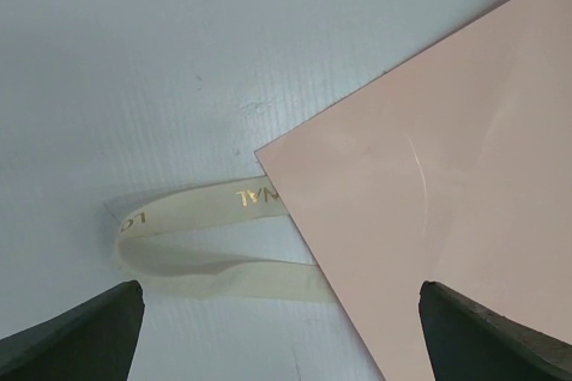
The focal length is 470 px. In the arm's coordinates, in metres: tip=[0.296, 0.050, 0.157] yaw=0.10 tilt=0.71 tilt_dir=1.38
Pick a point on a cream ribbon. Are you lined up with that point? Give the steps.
Cream ribbon: pixel (205, 207)
Going straight down, the gripper lands at: (225, 220)
Offset right in the image ≈ -0.011 m
Offset up in the image ≈ 0.008 m
Image right, in the arm's axes = (cos(yaw), sin(yaw)) = (cos(0.10), sin(0.10)) = (0.995, 0.100)
Image up, in the arm's axes = (-sin(yaw), cos(yaw)) = (-0.100, 0.995)
Move = offset right · image right + offset up · image up = -0.011 · (0.995, 0.100) + 0.008 · (-0.100, 0.995) = (-0.012, 0.007) m
Goal = tip + move = (0.296, 0.050) + (-0.012, 0.007) = (0.284, 0.057) m
Distance to move = √((-0.012)² + 0.007²) = 0.014 m
Lined up (within 0.02 m)? 0.014 < 0.02, so yes
